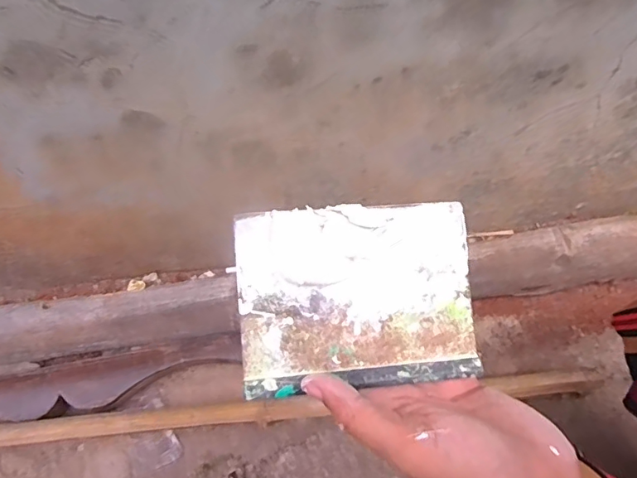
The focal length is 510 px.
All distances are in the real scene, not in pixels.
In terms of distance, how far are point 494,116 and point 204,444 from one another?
1.573ft

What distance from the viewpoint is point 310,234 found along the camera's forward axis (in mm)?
250

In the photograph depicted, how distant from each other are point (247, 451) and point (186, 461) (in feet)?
0.228

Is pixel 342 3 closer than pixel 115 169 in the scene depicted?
Yes

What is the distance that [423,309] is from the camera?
0.258 metres

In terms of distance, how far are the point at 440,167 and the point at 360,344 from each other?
0.320 meters

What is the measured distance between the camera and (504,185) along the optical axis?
0.581 metres

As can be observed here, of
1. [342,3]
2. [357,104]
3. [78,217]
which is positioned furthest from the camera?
[78,217]

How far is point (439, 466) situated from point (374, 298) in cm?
8.3

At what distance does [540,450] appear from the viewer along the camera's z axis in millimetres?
218

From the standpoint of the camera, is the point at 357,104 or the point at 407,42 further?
the point at 357,104

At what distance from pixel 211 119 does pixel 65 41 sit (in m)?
0.119

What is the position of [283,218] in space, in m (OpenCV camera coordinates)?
(-0.017, -0.010, 0.250)

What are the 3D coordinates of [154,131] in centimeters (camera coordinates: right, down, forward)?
(-13.4, -8.8, 41.7)

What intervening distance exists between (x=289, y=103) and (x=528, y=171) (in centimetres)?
29.7

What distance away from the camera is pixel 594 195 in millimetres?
627

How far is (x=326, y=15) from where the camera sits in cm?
34.7

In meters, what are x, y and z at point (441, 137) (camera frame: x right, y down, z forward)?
(0.117, -0.097, 0.484)

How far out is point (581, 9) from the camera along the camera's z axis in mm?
375

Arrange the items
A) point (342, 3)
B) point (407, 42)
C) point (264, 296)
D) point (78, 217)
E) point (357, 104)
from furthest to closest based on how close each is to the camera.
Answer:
1. point (78, 217)
2. point (357, 104)
3. point (407, 42)
4. point (342, 3)
5. point (264, 296)

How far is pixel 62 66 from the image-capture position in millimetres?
352

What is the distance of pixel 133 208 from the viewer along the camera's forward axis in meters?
0.512
